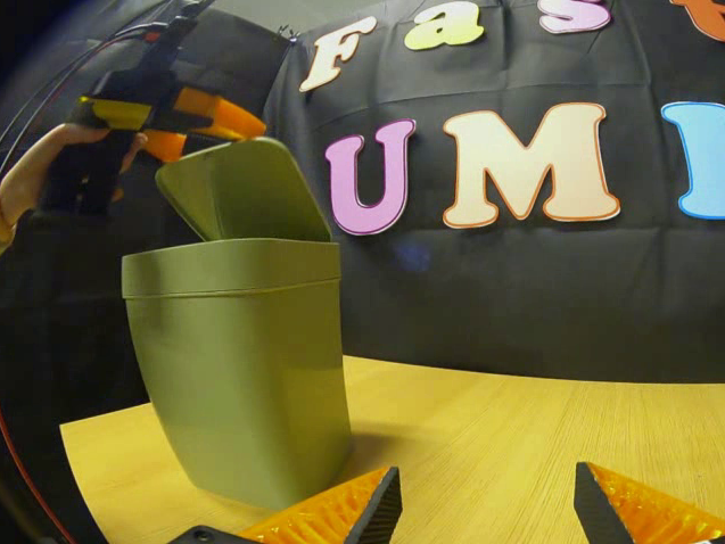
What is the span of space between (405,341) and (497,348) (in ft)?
0.76

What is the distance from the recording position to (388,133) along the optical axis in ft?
2.90

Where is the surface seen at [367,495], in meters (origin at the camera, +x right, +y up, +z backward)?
(-0.006, -0.093, -0.112)

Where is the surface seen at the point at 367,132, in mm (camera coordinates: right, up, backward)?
(-16, 432, -936)

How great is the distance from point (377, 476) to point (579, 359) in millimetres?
614

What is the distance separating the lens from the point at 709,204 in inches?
16.23

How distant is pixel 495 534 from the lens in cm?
21.5

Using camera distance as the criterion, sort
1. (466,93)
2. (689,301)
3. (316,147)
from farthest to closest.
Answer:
1. (316,147)
2. (466,93)
3. (689,301)

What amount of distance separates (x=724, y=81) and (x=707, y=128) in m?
0.18

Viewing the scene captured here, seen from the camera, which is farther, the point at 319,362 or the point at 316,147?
the point at 316,147

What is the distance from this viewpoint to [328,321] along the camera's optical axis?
0.39 metres

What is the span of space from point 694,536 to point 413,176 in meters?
0.86

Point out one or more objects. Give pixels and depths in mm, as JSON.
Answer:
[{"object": "wooden table", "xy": [557, 458], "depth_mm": 319}, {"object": "green bin", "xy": [245, 367], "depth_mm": 272}]

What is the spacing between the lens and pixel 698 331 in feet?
1.39

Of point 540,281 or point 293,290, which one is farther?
point 540,281

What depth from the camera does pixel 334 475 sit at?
35.4 cm

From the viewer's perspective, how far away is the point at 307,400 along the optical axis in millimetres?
330

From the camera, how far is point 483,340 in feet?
2.33
